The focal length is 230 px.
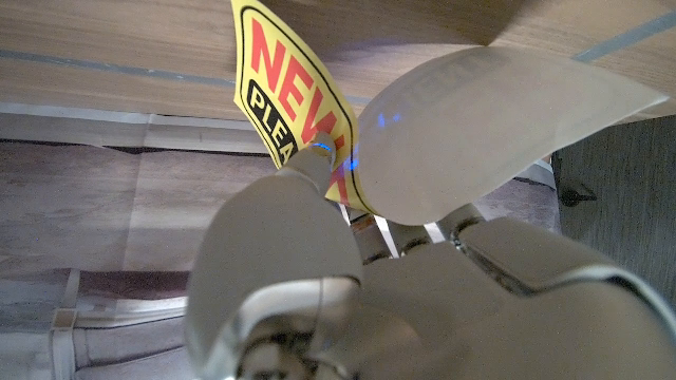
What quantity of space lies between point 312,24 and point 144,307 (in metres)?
0.382

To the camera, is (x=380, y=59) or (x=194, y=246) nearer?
(x=380, y=59)

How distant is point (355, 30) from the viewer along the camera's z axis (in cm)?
15.0

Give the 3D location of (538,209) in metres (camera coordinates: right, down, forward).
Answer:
(0.440, 0.024, 0.507)

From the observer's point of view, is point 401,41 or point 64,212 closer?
point 401,41

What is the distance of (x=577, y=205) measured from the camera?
1357 mm

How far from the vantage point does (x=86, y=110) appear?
0.353 metres

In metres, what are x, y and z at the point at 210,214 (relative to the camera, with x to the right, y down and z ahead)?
(-0.181, 0.023, 0.345)

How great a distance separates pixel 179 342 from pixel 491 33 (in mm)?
483

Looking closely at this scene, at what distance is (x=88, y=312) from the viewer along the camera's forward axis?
0.317 meters

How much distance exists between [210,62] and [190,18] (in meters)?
0.057

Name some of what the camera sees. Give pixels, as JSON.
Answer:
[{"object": "sticker", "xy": [287, 94]}]

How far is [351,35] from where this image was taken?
0.506 feet

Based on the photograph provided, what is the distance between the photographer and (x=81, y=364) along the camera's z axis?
316 millimetres

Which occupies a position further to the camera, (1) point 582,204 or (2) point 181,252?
(1) point 582,204

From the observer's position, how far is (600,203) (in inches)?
49.55

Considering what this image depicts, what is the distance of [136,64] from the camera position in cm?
21.2

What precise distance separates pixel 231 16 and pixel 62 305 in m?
0.423
